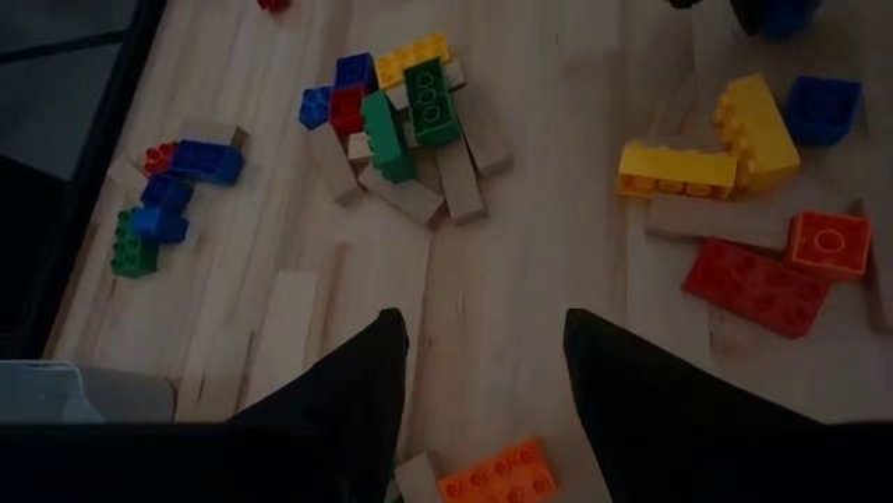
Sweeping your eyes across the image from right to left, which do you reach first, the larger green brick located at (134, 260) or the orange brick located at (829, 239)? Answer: the orange brick
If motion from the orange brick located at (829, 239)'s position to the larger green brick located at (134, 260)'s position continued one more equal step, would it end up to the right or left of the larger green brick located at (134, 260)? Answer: left
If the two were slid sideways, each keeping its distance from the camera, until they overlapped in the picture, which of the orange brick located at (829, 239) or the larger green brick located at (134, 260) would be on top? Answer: the orange brick
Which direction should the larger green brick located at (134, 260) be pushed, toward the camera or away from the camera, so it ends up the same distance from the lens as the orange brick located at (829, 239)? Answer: toward the camera
